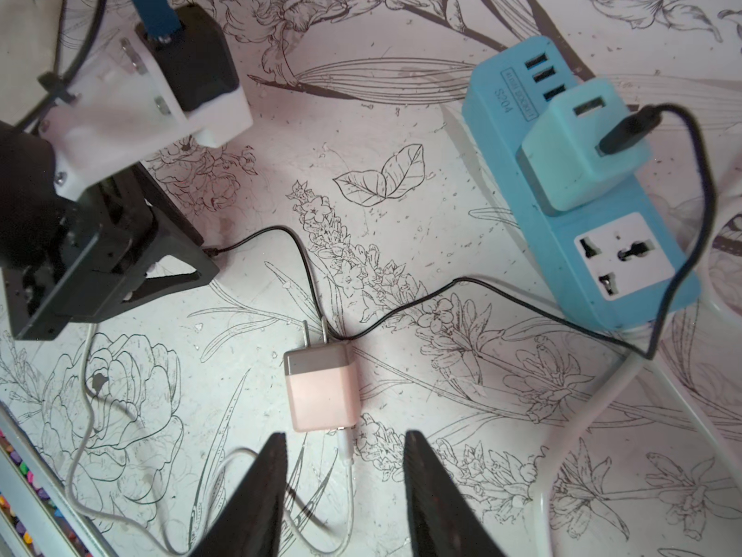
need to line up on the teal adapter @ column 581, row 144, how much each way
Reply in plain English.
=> 95 mm right and 75 mm up, then it's aligned.
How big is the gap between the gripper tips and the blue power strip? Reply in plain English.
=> My estimate: 160 mm.
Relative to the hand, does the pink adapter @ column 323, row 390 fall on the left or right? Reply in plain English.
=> Left!
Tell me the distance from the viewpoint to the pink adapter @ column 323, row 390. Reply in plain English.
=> About 183 mm from the camera.
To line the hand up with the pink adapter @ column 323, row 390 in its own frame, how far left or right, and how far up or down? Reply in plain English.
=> The alignment correction needed for the pink adapter @ column 323, row 390 in the gripper's frame is 13 mm left and 51 mm down.
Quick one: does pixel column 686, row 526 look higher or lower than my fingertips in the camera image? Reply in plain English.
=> Pixel column 686, row 526 is lower in the camera image.
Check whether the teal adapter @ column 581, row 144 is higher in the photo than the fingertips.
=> Yes.
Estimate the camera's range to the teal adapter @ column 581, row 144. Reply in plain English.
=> About 127 mm from the camera.
